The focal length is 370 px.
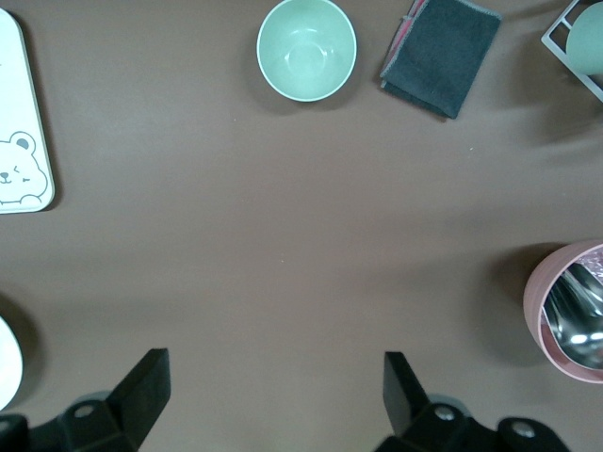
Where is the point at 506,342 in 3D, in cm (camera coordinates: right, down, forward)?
(32.1, 18.2, 57.2)

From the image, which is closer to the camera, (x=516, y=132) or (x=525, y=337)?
(x=516, y=132)

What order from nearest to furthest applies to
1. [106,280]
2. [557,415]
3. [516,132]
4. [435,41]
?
[435,41] → [516,132] → [106,280] → [557,415]

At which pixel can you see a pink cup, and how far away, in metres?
[566,311], 0.521 metres

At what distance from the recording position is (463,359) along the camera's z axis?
22.74 inches

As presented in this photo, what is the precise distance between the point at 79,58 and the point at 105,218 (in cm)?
22.0

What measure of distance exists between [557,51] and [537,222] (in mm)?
236

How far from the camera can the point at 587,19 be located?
0.420 metres

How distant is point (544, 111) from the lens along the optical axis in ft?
1.655

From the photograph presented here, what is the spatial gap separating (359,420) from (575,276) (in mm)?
395

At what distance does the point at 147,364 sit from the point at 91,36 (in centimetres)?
51.8

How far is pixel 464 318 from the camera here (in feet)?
1.851

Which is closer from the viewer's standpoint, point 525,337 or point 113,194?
point 113,194

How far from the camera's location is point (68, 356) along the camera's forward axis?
1.879ft

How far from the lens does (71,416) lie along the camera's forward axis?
0.334ft

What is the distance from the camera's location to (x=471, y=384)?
23.08 inches

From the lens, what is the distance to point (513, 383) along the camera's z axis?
586mm

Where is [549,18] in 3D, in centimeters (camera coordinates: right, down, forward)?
(32.7, -27.9, 48.1)
